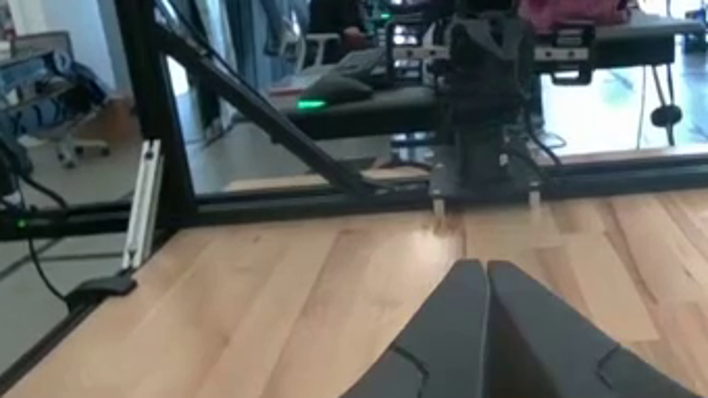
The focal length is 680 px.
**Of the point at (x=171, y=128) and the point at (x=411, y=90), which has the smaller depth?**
point at (x=171, y=128)

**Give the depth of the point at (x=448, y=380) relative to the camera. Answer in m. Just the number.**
0.067

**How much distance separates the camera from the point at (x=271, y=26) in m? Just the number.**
4.510

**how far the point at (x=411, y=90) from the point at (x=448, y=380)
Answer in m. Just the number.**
1.071

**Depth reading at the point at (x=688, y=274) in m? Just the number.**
0.533

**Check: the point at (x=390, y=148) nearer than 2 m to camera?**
yes

